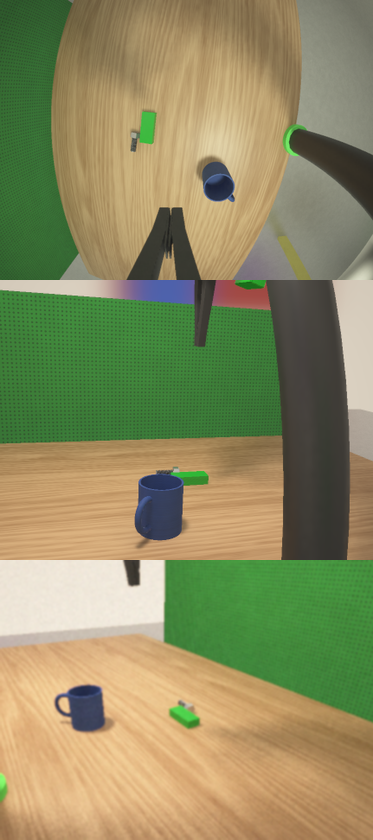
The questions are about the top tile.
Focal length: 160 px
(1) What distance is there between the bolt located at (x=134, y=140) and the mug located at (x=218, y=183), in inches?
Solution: 10.0 inches
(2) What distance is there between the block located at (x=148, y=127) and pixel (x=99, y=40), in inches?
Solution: 12.6 inches
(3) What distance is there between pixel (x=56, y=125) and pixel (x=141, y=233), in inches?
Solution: 19.4 inches
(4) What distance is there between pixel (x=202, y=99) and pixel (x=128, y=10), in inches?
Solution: 14.2 inches
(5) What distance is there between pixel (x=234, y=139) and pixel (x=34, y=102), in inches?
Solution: 30.4 inches
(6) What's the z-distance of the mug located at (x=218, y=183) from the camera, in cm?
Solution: 42.7 centimeters
